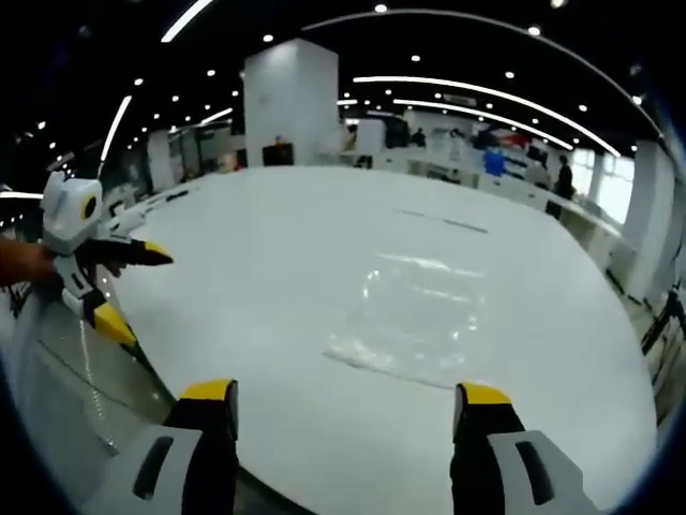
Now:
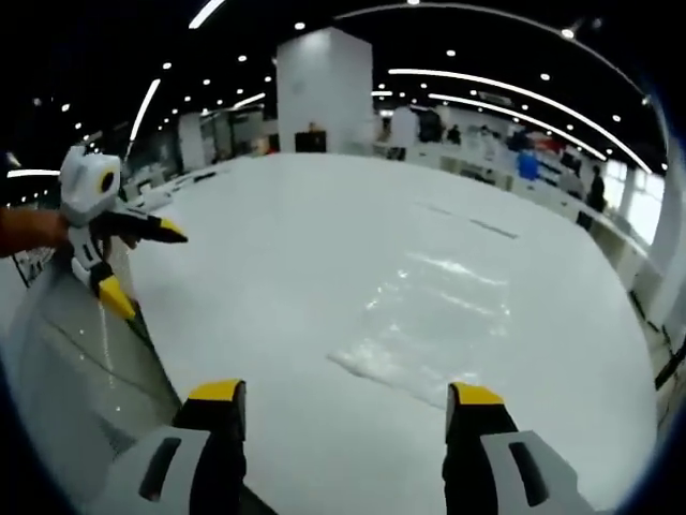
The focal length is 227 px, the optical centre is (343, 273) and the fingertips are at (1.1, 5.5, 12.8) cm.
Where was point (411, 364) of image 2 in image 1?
[403, 353]
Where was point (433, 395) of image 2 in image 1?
[429, 379]
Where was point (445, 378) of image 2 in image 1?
[438, 364]
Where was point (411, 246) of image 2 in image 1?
[387, 248]
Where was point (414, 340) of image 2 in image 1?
[402, 331]
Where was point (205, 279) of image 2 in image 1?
[194, 297]
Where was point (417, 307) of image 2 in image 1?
[400, 302]
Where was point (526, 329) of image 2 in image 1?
[508, 315]
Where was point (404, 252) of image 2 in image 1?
[381, 254]
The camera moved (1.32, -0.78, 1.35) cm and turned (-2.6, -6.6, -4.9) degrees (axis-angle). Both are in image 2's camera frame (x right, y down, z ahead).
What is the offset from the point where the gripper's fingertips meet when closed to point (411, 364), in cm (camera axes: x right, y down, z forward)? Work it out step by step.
Match in image 1: (403, 353)
Lens distortion: too large to triangulate
Depth ≈ 18.7 cm
Right of the camera ≈ 6.1 cm
Down from the camera ≈ 8.2 cm
From the fingertips = (right, down, depth) - fingertips = (6.1, 8.2, 18.7) - (1.1, 5.5, 12.8) = (5.0, 2.7, 5.9) cm
Would the fingertips close on that exact spot? no
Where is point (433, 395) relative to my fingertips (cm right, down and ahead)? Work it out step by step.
Match in image 1: (429, 379)
Lens distortion: too large to triangulate
Depth ≈ 16.1 cm
Right of the camera ≈ 7.6 cm
Down from the camera ≈ 10.3 cm
From the fingertips = (right, down, depth) - fingertips = (7.6, 10.3, 16.1) - (1.1, 5.5, 12.8) = (6.5, 4.8, 3.3) cm
Would the fingertips close on that exact spot? no
